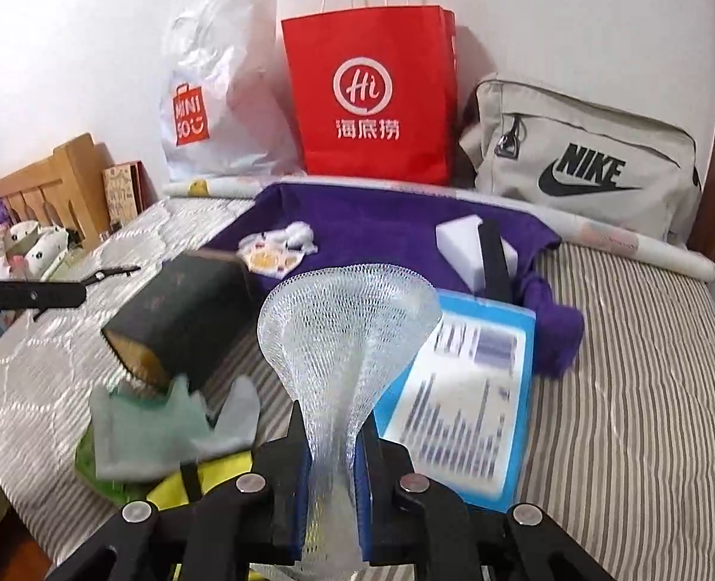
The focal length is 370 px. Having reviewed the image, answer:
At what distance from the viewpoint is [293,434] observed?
3.80 inches

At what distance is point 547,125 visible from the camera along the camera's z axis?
1.274 feet

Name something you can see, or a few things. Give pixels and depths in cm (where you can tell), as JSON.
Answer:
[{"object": "blue tissue pack", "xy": [468, 390], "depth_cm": 18.8}, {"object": "striped bed", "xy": [654, 390]}, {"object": "white foam net", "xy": [349, 330]}]

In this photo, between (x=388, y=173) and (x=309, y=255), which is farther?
(x=388, y=173)

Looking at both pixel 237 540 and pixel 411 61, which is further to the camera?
pixel 411 61

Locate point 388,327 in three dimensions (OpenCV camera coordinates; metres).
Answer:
(0.010, 0.012, 0.116)

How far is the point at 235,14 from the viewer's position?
0.42 meters

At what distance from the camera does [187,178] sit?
0.58m

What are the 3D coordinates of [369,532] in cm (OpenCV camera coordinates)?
(0.3, 5.0, 6.5)

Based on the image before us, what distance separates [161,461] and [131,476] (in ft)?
0.08

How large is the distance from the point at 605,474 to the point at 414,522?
0.21m

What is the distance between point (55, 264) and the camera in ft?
3.05

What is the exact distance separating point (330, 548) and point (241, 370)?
0.702ft

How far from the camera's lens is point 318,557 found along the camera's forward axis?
0.09m

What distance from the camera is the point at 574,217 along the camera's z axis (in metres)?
0.39

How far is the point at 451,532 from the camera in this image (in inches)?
2.34

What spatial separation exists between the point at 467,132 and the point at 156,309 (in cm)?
45.3

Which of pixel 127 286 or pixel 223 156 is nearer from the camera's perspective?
pixel 127 286
